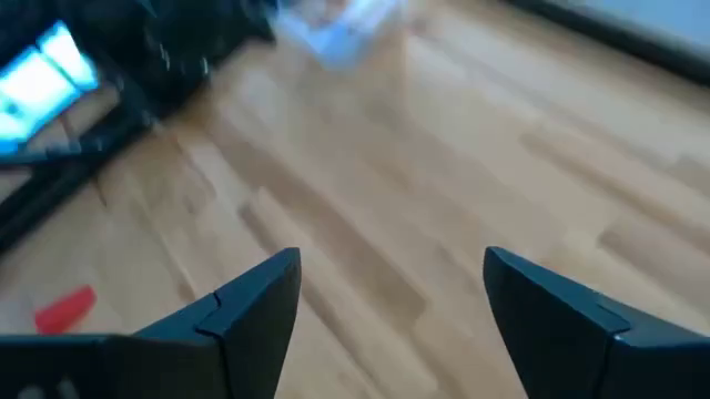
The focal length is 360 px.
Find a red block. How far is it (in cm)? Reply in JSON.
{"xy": [66, 308], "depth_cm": 41.4}
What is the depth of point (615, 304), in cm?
7.0
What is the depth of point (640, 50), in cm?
36.3
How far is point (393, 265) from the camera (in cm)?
35.0
